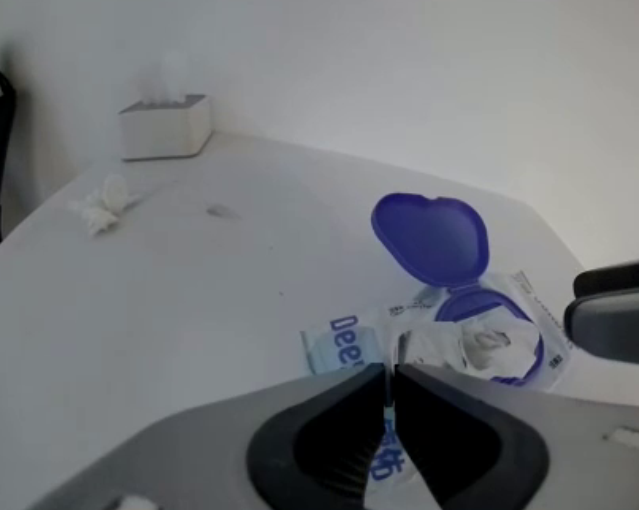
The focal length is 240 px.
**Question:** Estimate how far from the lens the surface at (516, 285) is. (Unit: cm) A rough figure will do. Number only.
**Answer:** 16

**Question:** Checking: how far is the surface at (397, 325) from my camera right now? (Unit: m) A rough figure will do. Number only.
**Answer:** 0.13

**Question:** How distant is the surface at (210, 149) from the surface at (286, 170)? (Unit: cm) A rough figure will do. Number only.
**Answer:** 14

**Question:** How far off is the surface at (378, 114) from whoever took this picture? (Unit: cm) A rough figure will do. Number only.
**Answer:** 35

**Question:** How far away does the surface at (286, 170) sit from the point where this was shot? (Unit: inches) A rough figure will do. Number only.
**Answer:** 13

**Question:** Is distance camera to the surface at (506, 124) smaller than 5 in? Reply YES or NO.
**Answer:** NO

